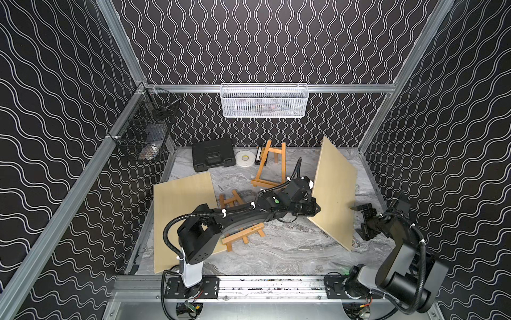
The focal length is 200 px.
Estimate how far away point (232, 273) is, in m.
0.799
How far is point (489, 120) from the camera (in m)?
0.555
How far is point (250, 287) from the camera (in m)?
0.774
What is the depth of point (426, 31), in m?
0.760
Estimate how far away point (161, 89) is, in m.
0.931
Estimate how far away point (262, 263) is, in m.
0.820
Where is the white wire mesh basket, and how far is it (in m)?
(270, 98), 0.612 m
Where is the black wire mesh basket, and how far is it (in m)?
(143, 130), 0.958 m
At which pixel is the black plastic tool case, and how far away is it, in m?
(206, 155), 1.133 m
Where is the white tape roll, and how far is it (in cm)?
(243, 158), 117.3 cm
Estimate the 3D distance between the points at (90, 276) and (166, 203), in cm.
39.0
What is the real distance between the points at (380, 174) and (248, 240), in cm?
80.2
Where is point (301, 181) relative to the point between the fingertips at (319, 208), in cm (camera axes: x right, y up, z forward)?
-10.2, 11.4, -13.9
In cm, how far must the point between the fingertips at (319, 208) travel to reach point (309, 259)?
23.0
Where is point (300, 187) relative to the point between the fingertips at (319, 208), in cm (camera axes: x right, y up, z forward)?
-11.5, 9.7, -17.4
